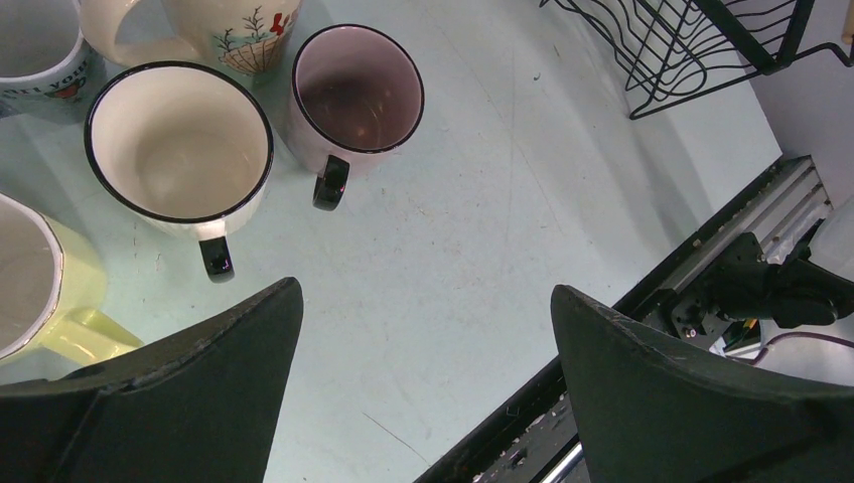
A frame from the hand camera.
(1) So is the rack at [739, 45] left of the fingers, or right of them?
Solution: right
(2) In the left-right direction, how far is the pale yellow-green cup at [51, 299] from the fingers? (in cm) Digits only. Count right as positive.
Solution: -16.0
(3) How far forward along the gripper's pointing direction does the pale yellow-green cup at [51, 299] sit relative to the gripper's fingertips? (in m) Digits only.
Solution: 0.017
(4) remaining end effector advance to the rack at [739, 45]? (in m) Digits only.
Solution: 0.278
